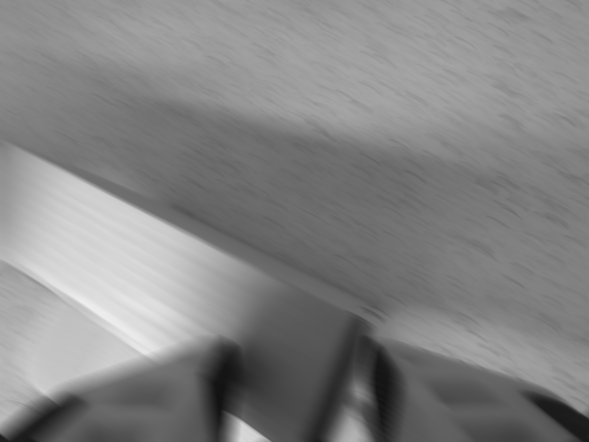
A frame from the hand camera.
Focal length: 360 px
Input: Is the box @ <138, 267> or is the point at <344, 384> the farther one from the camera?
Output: In this photo, of the box @ <138, 267> and the point at <344, 384>, the more distant one is the box @ <138, 267>.
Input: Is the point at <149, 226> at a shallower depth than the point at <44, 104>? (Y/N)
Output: Y
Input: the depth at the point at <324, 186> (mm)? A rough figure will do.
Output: From where the picture was taken, the point at <324, 186> is about 204 mm away.
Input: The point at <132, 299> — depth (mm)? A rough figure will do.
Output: Relative to the camera, the point at <132, 299> sits at a depth of 105 mm.
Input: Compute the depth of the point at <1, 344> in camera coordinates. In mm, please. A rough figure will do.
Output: The scene depth at the point at <1, 344> is 251 mm.
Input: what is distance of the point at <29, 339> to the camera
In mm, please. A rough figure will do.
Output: From the lens, the point at <29, 339> is about 244 mm away.
